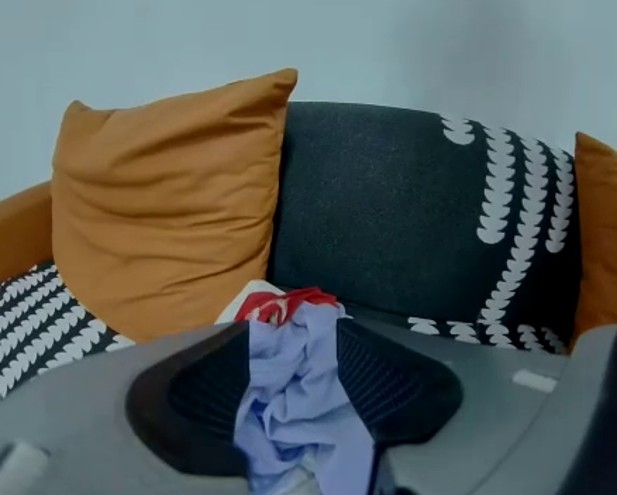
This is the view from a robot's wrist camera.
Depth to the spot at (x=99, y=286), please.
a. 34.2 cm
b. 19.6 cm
b

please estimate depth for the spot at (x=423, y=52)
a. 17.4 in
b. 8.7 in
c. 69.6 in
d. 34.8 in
b

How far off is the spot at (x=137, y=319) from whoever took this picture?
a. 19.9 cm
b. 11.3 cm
a

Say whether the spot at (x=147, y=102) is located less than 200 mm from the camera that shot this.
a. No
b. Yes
a

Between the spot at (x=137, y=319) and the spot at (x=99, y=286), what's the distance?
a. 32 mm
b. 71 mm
b

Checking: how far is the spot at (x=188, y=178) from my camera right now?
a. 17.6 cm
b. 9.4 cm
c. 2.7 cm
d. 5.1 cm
a

